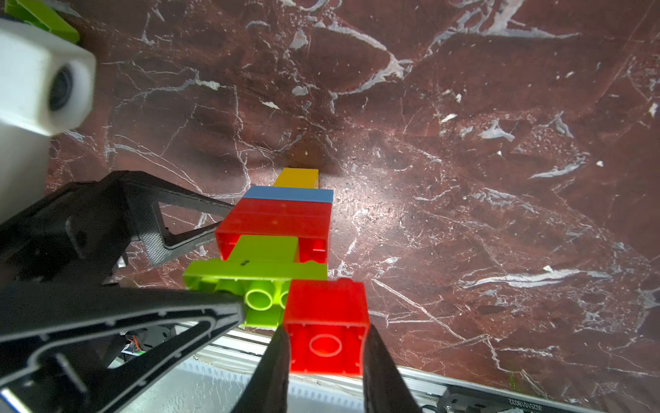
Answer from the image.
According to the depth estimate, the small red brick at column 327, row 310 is 3 inches from the camera.
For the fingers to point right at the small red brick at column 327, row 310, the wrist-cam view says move up.
